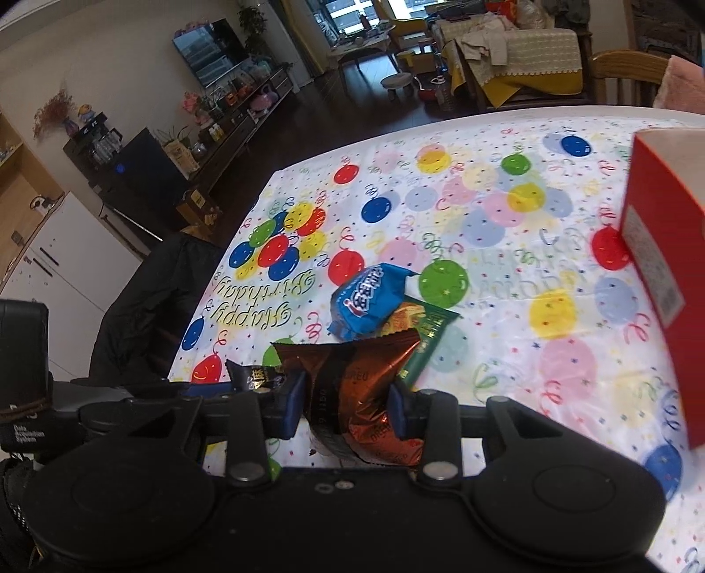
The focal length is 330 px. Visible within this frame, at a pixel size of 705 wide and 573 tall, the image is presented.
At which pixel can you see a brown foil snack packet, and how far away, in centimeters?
(366,397), 12.6 centimeters

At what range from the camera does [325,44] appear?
362.6 centimetres

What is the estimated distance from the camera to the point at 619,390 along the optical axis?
0.165m

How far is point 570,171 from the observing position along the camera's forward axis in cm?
29.3

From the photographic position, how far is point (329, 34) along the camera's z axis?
140.48 inches

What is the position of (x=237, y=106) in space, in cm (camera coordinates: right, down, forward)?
(-109.2, -196.0, 277.4)

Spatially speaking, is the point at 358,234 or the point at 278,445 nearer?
the point at 278,445

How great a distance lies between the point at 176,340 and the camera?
55.3cm

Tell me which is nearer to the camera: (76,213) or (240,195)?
(76,213)

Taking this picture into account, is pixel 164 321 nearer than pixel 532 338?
No

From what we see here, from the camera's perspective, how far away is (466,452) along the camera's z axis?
7.63 inches

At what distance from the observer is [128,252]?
5.463 feet

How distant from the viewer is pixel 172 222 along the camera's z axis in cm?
203.5

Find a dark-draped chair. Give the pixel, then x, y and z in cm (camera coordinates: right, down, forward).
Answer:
(146, 309), at (-34.4, 1.4, 49.2)

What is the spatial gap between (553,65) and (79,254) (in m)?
2.811

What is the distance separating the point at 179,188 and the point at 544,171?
7.735ft

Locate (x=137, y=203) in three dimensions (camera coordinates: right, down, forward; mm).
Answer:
(-1384, -644, 1801)

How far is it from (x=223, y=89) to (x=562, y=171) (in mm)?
3675

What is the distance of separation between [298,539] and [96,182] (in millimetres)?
2484
